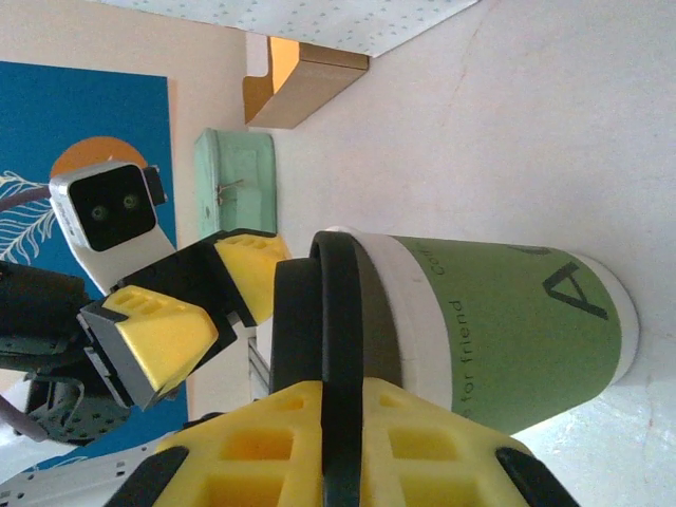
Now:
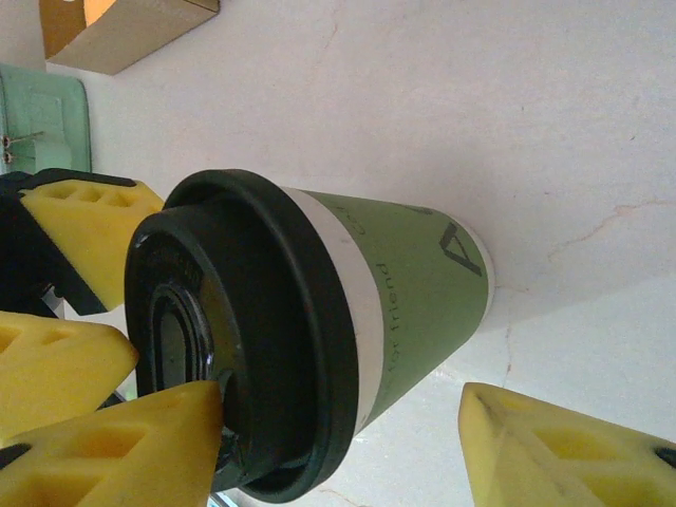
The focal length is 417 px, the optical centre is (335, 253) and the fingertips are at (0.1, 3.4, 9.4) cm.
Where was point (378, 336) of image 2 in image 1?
[445, 365]
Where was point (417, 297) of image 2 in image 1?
[501, 337]
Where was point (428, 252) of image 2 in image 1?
[523, 291]
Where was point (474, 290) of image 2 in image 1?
[593, 334]
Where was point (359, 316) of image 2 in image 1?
[421, 345]
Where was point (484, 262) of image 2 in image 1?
[614, 305]
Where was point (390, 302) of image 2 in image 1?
[461, 336]
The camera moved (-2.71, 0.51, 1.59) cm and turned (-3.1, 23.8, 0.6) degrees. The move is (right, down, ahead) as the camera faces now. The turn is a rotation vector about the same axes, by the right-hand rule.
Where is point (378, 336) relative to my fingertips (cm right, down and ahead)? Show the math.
Match in image 1: (445, 365)
Lens distortion: small
Without the rotation = (445, 365) rotated by (3.1, -23.8, -0.6) degrees = (269, 339)
Shift in x = 269 - 378 = -109 px
Pixels from centre = 269 - 335 = -66 px
Depth = (focal length * move right - pixels from centre * move ahead) / shift = (417 * (-2.71) - (-66) * 1.59) / (-109) = (-1130.07 - (-104.94)) / (-109) = -1025.13 / (-109) = 9.4 cm
Right of the camera = (x - centre x) * depth / focal length = (378 - 335) * 9.4 / 417 = 1.0 cm
Down from the camera = (y - centre y) * depth / focal length = (336 - 253) * 9.4 / 417 = 1.9 cm
Offset = (right, down, depth) - fingertips = (1.0, 1.9, 9.4) - (0.1, 3.4, 9.4) = (0.9, -1.5, 0.0) cm
Between the fingers? maybe
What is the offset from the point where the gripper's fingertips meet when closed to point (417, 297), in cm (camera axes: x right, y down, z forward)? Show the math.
Match in image 1: (501, 337)
Lens distortion: small
Without the rotation = (501, 337) rotated by (3.1, -23.8, -0.6) degrees = (320, 308)
Shift in x = 320 - 417 = -97 px
Pixels from centre = 320 - 335 = -15 px
Depth = (focal length * move right - pixels from centre * move ahead) / shift = (417 * (-2.71) - (-15) * 1.59) / (-97) = (-1130.07 - (-23.85)) / (-97) = -1106.22 / (-97) = 11.4 cm
Right of the camera = (x - centre x) * depth / focal length = (417 - 335) * 11.4 / 417 = 2.2 cm
Down from the camera = (y - centre y) * depth / focal length = (297 - 253) * 11.4 / 417 = 1.2 cm
Offset = (right, down, depth) - fingertips = (2.2, 1.2, 11.4) - (0.1, 3.4, 9.4) = (2.1, -2.2, 2.0) cm
Between the fingers? no
